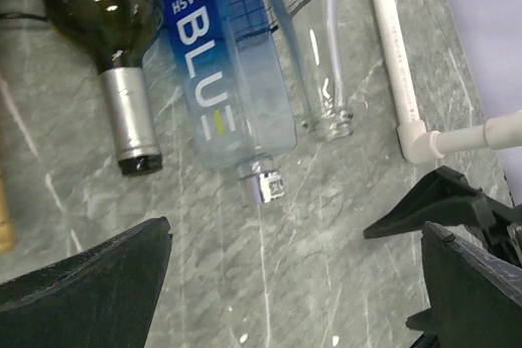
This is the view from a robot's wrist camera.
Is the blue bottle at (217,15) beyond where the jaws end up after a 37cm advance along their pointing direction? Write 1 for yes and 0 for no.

0

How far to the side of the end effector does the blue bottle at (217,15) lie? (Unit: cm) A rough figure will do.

Left 6cm

